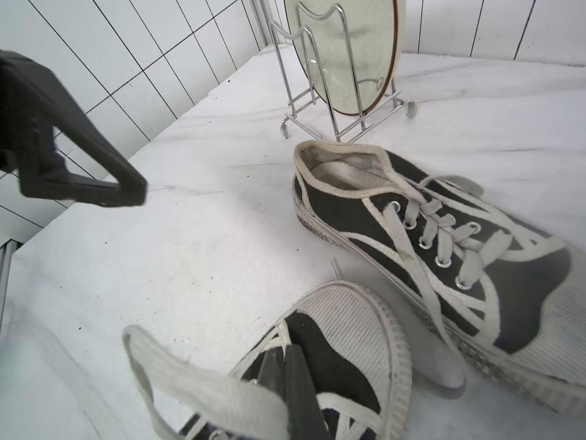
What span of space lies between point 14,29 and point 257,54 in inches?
17.67

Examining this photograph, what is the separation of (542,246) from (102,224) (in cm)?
53.9

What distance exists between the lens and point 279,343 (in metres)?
0.165

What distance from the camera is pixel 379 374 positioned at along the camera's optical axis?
145 millimetres

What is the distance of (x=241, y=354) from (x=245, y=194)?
0.185m

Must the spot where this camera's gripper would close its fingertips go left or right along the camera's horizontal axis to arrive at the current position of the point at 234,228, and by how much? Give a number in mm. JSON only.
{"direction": "left", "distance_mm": 69}

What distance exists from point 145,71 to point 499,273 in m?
0.646

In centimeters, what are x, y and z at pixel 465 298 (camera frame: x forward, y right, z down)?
(14.7, 10.0, 4.2)

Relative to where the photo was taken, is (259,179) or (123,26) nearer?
(259,179)

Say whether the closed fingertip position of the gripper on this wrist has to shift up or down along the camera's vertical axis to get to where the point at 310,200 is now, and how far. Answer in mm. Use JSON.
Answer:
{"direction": "up", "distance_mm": 66}

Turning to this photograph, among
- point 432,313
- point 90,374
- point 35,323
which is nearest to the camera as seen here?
point 432,313

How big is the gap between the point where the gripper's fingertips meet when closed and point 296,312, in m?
0.087

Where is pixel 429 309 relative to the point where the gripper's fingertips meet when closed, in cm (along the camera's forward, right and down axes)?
(5.6, 8.5, -0.1)

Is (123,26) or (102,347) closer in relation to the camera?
(102,347)

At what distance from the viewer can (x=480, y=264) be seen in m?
0.152

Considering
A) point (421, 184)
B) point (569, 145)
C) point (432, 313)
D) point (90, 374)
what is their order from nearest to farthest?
point (432, 313) < point (421, 184) < point (569, 145) < point (90, 374)

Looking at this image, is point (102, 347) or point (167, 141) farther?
point (167, 141)

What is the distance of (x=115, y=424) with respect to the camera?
0.214m

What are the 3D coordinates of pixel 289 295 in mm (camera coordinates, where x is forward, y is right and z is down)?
(231, -4, 66)

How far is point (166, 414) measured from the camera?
205mm

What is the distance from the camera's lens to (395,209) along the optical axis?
177 mm

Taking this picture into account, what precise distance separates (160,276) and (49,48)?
1.442 feet

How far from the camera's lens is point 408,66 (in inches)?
14.89

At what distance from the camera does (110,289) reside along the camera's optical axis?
1.020ft

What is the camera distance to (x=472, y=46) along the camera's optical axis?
0.356 meters

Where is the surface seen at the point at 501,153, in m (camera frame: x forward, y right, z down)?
(0.246, 0.202, -0.060)

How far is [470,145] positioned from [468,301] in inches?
7.26
